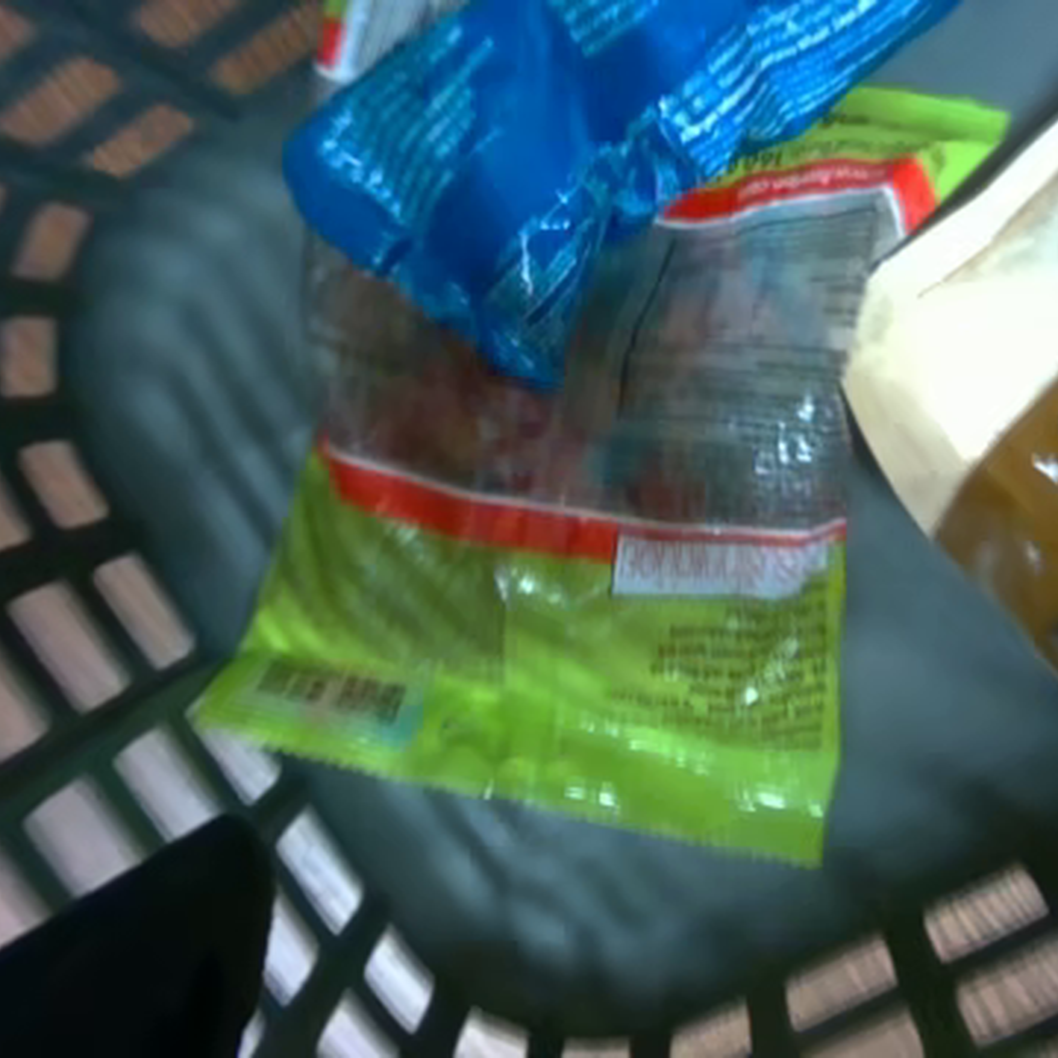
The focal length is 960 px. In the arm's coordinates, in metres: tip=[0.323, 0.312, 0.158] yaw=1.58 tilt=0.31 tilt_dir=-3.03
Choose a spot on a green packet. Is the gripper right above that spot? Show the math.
Green packet: pixel (545, 633)
Spot straight below the gripper: (673, 631)
Error right in the picture ≈ -0.026 m
Error up in the picture ≈ -0.001 m
Picture right, in the arm's axes = (cos(yaw), sin(yaw)) = (cos(1.58), sin(1.58)) = (-0.009, 1.000)
Picture up, in the arm's axes = (-sin(yaw), cos(yaw)) = (-1.000, -0.009)
Move = error right * picture right + error up * picture up = -0.026 * (-0.009, 1.000) + (-0.001) * (-1.000, -0.009) = (0.001, -0.026) m
Target = tip + move = (0.323, 0.312) + (0.001, -0.026) = (0.324, 0.286) m
Length of the move = sqrt(0.001^2 + (-0.026)^2) = 0.026 m
Lined up (within 0.02 m)? 0.026 >= 0.02, so no
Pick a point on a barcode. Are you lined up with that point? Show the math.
Barcode: pixel (342, 692)
Spot straight below the gripper: (673, 631)
Error right in the picture ≈ -0.075 m
Error up in the picture ≈ -0.021 m
Picture right, in the arm's axes = (cos(yaw), sin(yaw)) = (cos(1.58), sin(1.58)) = (-0.009, 1.000)
Picture up, in the arm's axes = (-sin(yaw), cos(yaw)) = (-1.000, -0.009)
Move = error right * picture right + error up * picture up = -0.075 * (-0.009, 1.000) + (-0.021) * (-1.000, -0.009) = (0.022, -0.075) m
Target = tip + move = (0.323, 0.312) + (0.022, -0.075) = (0.345, 0.237) m
Length of the move = sqrt(0.022^2 + (-0.075)^2) = 0.078 m
Lined up (within 0.02 m)? 0.078 >= 0.02, so no
